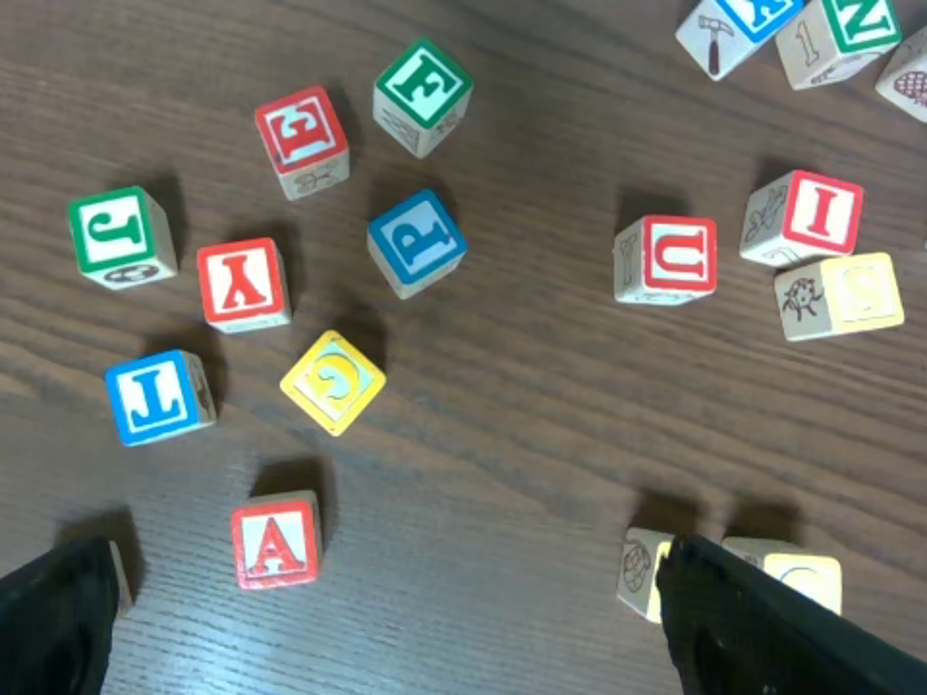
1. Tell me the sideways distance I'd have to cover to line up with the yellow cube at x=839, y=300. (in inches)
7.2 to the right
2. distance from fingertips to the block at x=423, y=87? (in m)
0.210
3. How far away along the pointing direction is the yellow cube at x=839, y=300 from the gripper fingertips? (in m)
0.161
